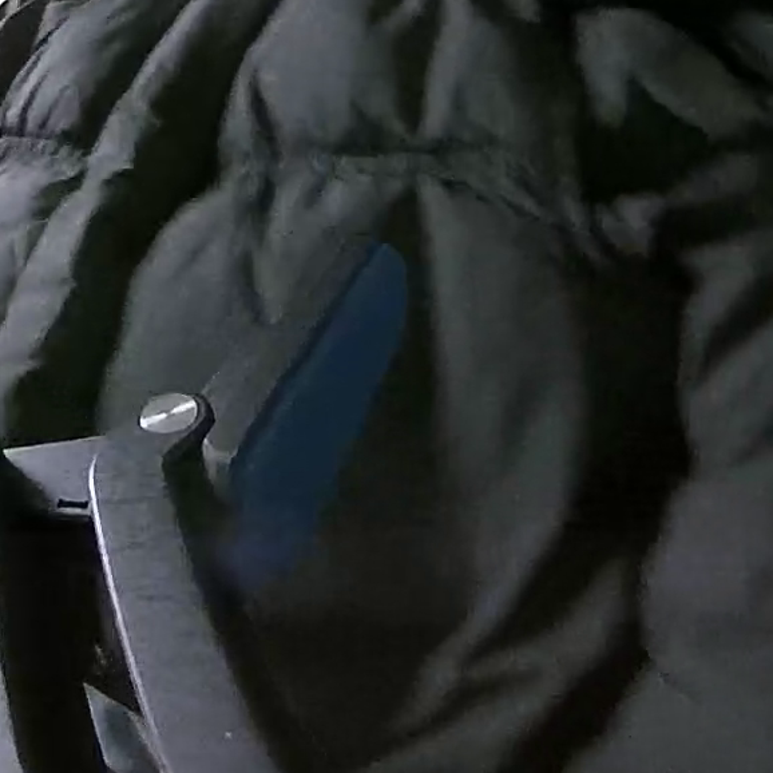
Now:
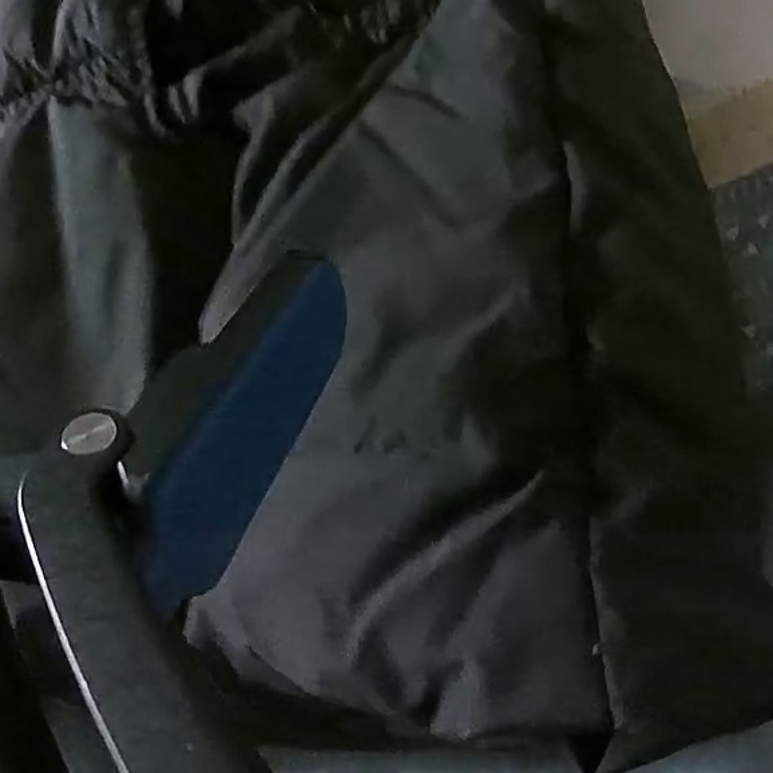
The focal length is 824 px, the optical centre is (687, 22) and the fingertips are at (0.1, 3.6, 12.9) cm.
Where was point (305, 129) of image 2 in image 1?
out of view
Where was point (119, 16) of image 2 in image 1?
[539, 115]
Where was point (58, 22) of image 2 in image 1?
[433, 87]
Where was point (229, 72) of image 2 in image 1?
[687, 215]
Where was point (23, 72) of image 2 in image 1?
[374, 129]
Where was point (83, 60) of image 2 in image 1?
[477, 146]
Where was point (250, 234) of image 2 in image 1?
[718, 400]
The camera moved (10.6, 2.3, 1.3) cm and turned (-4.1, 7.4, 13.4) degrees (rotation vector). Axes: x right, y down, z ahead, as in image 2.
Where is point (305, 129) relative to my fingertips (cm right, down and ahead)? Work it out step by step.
Same point in image 1: out of view, so can't triangulate
Estimated depth ≈ 18.2 cm
Right of the camera ≈ -9.2 cm
Down from the camera ≈ 2.6 cm
Offset = (right, down, depth) - fingertips = (-9.2, 2.6, 18.2) - (0.1, 3.6, 12.9) = (-9.3, -1.0, 5.3) cm
Between the fingers? no
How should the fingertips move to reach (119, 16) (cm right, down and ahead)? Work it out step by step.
Same point in image 1: (539, 115)
Lens distortion: too large to triangulate
Estimated depth ≈ 20.7 cm
Right of the camera ≈ -17.2 cm
Down from the camera ≈ -0.2 cm
Offset = (right, down, depth) - fingertips = (-17.2, -0.2, 20.7) - (0.1, 3.6, 12.9) = (-17.3, -3.8, 7.8) cm
Between the fingers? no
